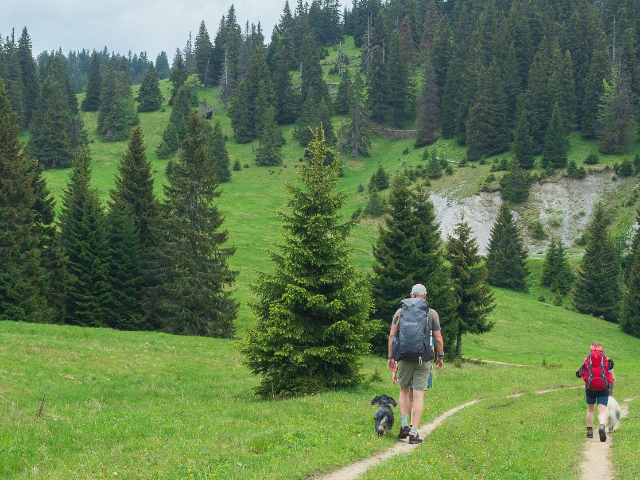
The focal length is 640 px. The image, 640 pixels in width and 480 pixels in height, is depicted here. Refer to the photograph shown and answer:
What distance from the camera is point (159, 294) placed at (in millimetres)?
51761

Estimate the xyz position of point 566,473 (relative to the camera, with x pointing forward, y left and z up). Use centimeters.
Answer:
(1262, -468, -445)

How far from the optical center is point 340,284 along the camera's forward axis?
21.4 m

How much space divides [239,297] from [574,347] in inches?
1317

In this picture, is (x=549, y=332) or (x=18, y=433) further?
(x=549, y=332)

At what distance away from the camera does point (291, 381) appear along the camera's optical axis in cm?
2110

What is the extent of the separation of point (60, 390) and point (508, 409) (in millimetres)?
16187

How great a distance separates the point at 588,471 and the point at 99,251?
4360 cm

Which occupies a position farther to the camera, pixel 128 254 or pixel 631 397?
pixel 128 254

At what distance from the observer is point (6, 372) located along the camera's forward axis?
83.5 feet

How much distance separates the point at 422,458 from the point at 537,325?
6274 centimetres

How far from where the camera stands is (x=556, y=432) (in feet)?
58.1

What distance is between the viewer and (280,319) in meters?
20.8

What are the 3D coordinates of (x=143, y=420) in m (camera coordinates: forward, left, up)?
(15.19, 4.22, -4.29)

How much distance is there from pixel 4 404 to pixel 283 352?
29.0ft

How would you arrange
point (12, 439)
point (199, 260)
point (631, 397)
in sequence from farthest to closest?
1. point (199, 260)
2. point (631, 397)
3. point (12, 439)

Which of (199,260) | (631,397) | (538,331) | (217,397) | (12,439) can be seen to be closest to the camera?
(12,439)

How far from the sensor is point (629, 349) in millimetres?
68838

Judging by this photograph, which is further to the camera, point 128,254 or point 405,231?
point 128,254

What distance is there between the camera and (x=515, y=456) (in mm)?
13174

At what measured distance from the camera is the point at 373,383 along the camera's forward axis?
23.9 m

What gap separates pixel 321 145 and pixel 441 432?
39.4ft

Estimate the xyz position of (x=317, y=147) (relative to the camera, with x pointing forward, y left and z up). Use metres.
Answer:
(22.67, 0.12, 3.28)
